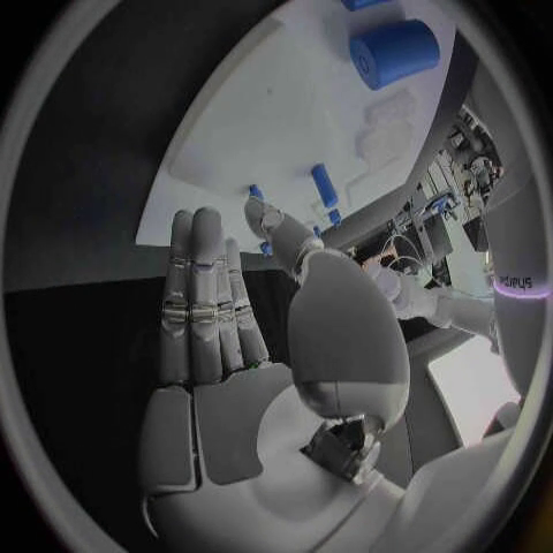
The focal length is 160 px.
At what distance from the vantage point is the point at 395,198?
1.209 ft

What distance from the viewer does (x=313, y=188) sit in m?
0.20

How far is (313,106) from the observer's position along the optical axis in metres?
0.09

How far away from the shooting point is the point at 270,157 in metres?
0.13

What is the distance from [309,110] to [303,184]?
95mm

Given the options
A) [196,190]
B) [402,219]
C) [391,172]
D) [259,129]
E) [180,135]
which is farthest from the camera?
[402,219]

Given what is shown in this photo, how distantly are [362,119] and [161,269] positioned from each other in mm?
359

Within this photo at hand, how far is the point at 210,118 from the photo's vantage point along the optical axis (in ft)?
0.25

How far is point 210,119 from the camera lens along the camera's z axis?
0.08 metres

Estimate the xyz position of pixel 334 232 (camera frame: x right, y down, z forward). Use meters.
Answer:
(0.198, -0.115, 0.475)

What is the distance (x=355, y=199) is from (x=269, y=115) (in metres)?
0.26

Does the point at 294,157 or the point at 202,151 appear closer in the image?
the point at 202,151

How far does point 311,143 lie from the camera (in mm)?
129

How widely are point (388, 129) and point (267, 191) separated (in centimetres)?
16.7

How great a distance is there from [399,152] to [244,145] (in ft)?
0.78

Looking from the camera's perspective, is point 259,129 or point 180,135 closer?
point 180,135

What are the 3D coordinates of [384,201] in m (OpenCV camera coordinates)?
(0.315, -0.171, 0.356)

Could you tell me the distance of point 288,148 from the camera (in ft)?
0.42

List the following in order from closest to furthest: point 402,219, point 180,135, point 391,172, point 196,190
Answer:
1. point 180,135
2. point 196,190
3. point 391,172
4. point 402,219

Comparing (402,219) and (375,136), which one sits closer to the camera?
(375,136)

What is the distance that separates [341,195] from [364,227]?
0.43 meters

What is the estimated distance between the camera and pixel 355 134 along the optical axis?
0.418 ft

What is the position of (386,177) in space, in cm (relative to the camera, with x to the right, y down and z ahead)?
(21.8, -15.2, 23.0)
